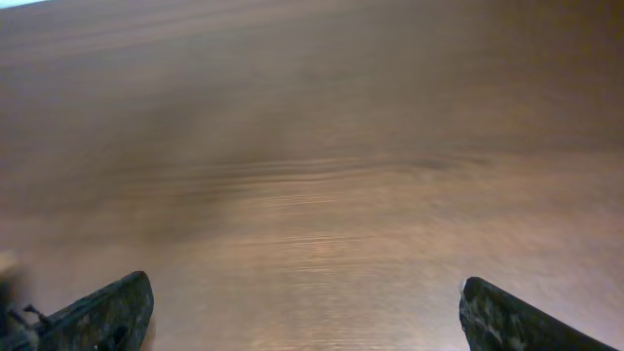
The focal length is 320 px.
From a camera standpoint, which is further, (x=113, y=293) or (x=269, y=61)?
(x=269, y=61)

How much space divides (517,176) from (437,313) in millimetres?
173

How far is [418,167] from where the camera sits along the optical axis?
0.366 metres

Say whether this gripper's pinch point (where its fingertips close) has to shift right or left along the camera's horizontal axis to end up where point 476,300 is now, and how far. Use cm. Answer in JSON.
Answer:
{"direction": "right", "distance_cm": 4.7}

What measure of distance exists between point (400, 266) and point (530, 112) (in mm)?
242

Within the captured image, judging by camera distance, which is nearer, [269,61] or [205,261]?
[205,261]

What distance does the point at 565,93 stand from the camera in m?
0.374

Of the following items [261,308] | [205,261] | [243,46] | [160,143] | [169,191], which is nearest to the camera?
[261,308]

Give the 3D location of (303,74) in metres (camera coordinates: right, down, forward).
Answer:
(-0.008, -0.139, 0.438)

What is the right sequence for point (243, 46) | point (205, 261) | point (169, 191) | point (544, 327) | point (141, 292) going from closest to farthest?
point (544, 327) → point (141, 292) → point (205, 261) → point (169, 191) → point (243, 46)

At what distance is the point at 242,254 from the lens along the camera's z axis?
0.359m

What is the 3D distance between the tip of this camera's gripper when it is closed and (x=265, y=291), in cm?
26.6

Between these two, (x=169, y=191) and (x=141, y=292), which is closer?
(x=141, y=292)

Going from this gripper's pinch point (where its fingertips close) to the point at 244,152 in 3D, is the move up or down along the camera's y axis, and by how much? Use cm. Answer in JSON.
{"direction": "up", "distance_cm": 6.4}

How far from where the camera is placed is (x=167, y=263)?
0.368 m

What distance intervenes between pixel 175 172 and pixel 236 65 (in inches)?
6.98

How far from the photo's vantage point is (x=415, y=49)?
1.401ft

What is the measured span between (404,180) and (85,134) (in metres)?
0.448

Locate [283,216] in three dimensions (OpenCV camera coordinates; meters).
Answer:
(-0.030, 0.049, 0.368)

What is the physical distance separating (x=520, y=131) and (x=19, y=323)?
62.5 centimetres

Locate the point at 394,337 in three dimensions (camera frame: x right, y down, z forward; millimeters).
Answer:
(83, 159, 308)

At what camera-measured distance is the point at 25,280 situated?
0.385 meters

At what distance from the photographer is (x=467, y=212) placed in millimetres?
341

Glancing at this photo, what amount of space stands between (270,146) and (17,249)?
0.351 metres

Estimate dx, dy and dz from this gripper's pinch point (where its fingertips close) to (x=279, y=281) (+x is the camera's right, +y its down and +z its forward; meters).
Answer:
(-0.032, 0.080, 0.248)

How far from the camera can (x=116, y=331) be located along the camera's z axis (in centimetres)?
7.9

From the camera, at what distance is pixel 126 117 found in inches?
17.94
